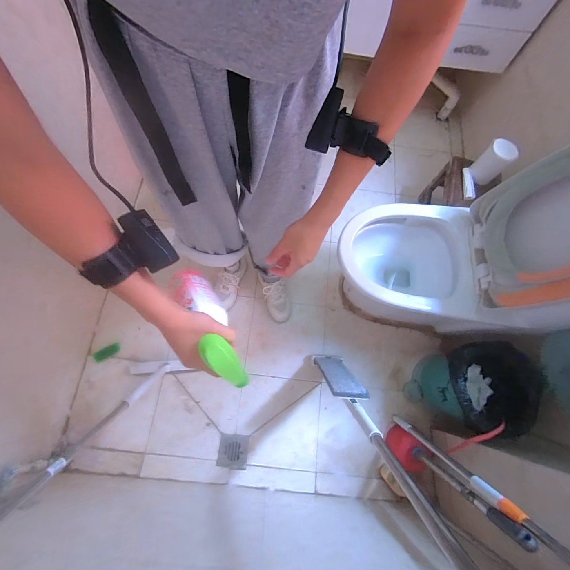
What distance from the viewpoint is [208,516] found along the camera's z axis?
2.352 ft

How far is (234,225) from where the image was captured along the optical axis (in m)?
0.711

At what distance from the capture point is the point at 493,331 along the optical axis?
90.3 centimetres

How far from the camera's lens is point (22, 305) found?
0.746 metres

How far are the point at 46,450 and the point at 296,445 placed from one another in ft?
2.683

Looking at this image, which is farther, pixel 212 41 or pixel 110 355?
pixel 110 355

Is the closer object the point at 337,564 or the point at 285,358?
the point at 337,564

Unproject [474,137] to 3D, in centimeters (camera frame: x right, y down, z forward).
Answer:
(92.0, -71.4, 131.5)

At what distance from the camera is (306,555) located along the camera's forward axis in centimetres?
62.7

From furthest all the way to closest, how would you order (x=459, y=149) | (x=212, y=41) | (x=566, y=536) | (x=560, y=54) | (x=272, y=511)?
(x=459, y=149)
(x=560, y=54)
(x=272, y=511)
(x=566, y=536)
(x=212, y=41)

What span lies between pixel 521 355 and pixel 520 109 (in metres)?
1.021

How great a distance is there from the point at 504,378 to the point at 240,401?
2.889ft

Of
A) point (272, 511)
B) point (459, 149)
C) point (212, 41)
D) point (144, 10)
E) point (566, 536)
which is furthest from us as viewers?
point (459, 149)

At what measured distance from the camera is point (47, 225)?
0.876 feet

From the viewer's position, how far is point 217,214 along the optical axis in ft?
2.074

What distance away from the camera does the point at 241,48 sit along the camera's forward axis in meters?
0.248

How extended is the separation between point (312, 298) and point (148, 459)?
83.4 cm

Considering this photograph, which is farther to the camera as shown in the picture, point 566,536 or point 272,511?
point 272,511

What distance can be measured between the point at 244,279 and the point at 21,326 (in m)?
0.691

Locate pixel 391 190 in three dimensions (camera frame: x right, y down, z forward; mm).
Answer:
(527, -470, 1343)

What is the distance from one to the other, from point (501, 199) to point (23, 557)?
1.296 meters

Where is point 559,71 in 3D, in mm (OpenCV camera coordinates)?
(1001, -778, 989)

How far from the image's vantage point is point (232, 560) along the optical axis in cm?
60.5
